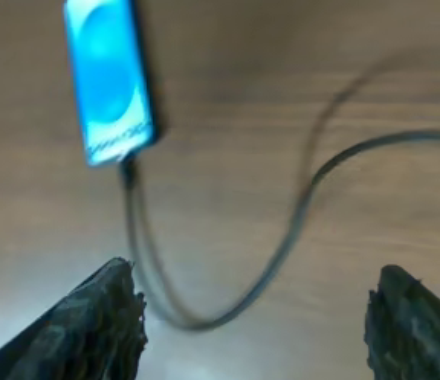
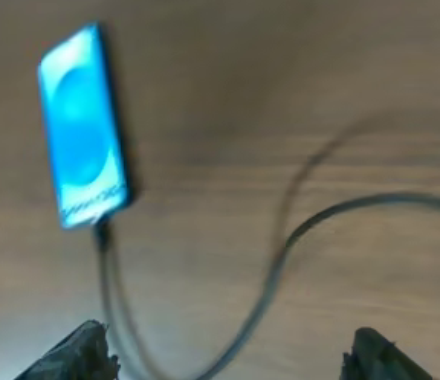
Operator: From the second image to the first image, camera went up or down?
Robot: down
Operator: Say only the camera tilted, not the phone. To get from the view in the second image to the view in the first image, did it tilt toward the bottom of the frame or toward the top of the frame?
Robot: toward the bottom of the frame
